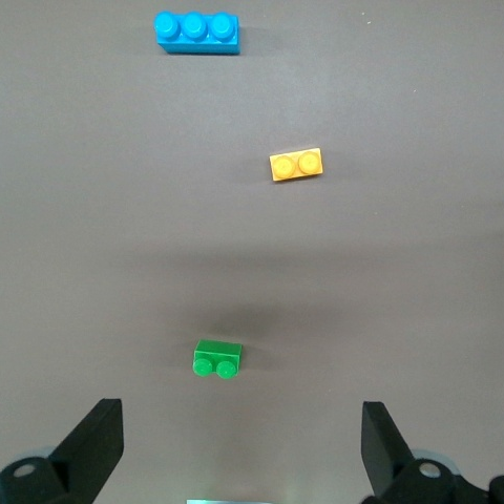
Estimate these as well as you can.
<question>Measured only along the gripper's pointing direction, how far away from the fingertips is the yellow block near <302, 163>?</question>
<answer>Still 35.6 centimeters.</answer>
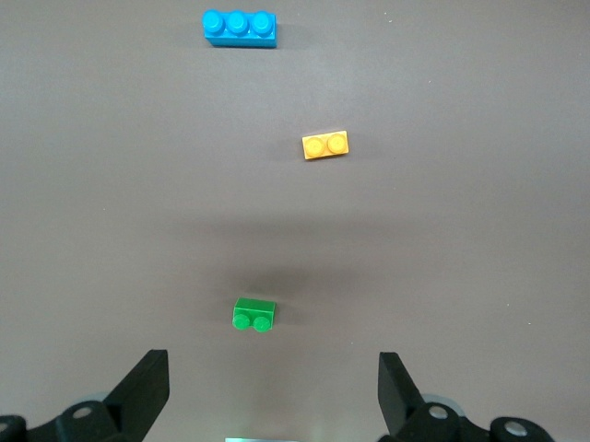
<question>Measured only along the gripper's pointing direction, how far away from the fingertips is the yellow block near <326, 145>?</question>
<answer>Still 36.1 centimeters.</answer>
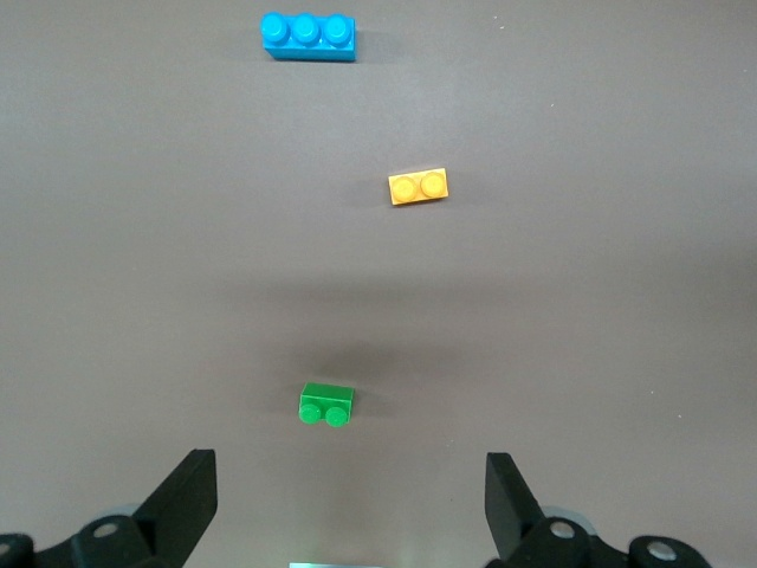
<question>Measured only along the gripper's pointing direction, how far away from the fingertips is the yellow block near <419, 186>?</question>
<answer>Still 36.1 centimeters.</answer>
